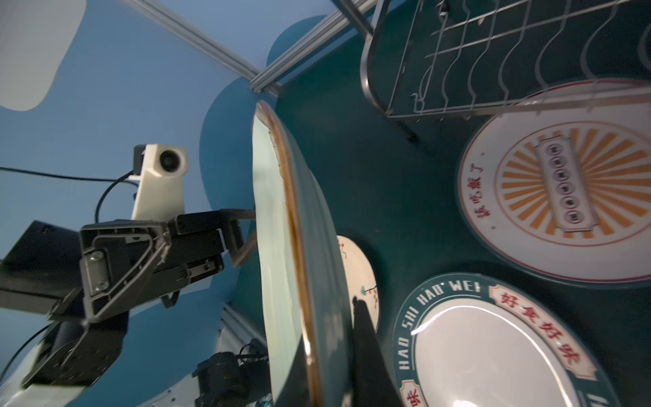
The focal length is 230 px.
> Work out which of point column 348, row 157 and point column 181, row 141 is closer to the camera.
Point column 348, row 157
> distance point column 181, row 141 and point column 211, row 151
Report lengths in centimeters. Round it. Say it as you would aloud.
Eight centimetres
> Quick one: depth of point column 506, row 387? Report lengths in centimeters. Round it. Say it as you would aloud.
Twenty-three centimetres
> how far between point column 585, row 234 and point column 137, row 176
Report lengths in centimeters. Round it. Say it as you would aloud.
Forty-five centimetres
> Find which of point column 585, row 234 and point column 211, row 151 lies farther from the camera.
Point column 211, row 151
